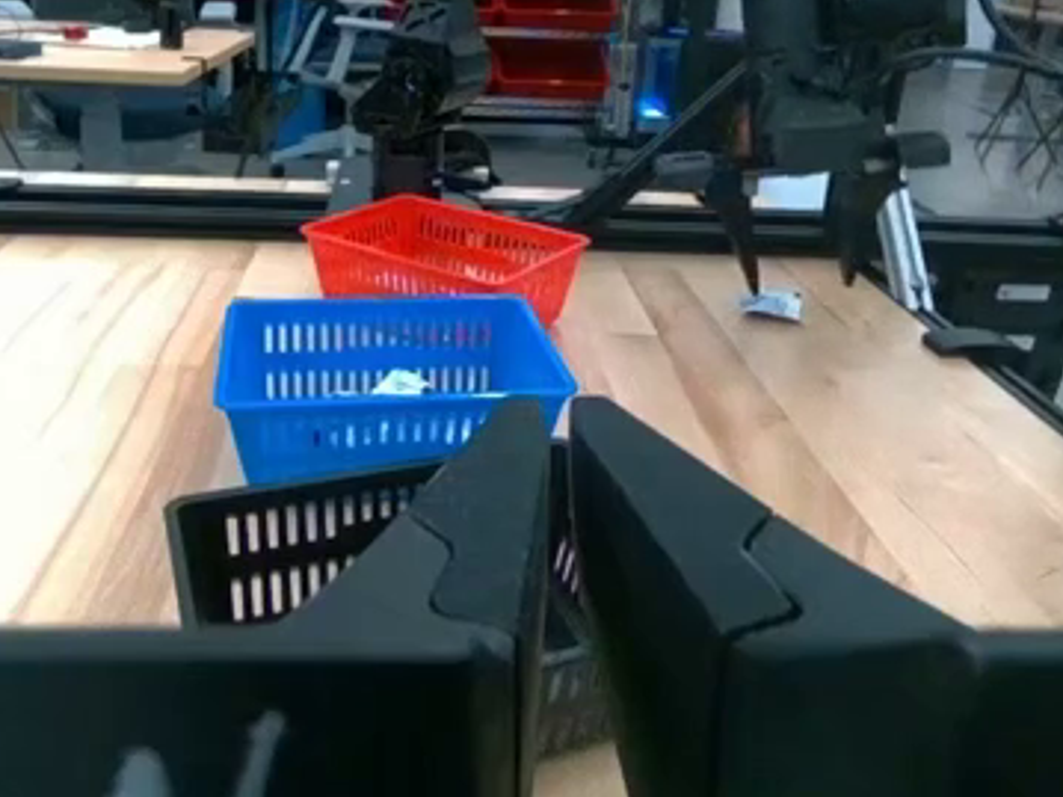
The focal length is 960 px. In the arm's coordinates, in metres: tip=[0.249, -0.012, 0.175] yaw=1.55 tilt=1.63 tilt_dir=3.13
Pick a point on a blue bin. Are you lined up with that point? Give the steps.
Blue bin: at (306, 348)
Spot straight below the gripper: below the picture
Error right in the picture ≈ -0.089 m
Error up in the picture ≈ 0.355 m
Picture right, in the arm's axes = (cos(yaw), sin(yaw)) = (cos(1.55), sin(1.55)) = (0.021, 1.000)
Picture up, in the arm's axes = (-sin(yaw), cos(yaw)) = (-1.000, 0.021)
Move = error right × picture right + error up × picture up = -0.089 × (0.021, 1.000) + 0.355 × (-1.000, 0.021) = (-0.357, -0.082) m
Target = tip + move = (0.249, -0.012) + (-0.357, -0.082) = (-0.108, -0.094) m
Distance to move = √((-0.357)² + (-0.082)²) = 0.366 m
Lined up (within 0.02 m)? 0.366 ≥ 0.02, so no
